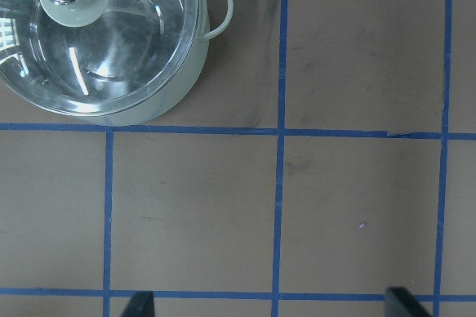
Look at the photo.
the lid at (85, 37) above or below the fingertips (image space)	above
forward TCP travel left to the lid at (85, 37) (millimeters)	326
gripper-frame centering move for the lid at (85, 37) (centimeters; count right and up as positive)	(-20.3, 17.8)
